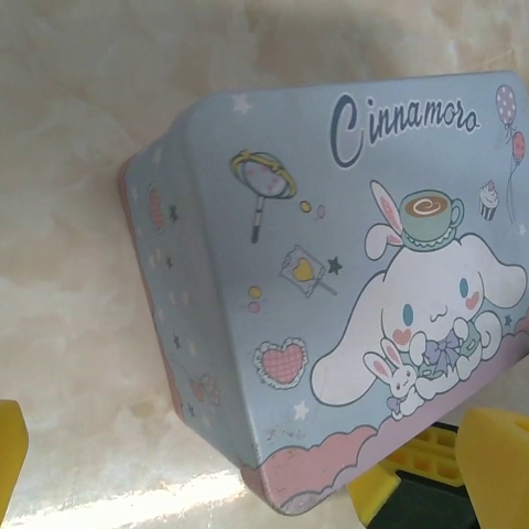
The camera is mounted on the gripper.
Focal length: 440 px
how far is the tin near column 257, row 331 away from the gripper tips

Approx. 3.6 centimetres.

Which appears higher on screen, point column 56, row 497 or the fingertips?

The fingertips.

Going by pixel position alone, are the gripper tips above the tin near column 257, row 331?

No.

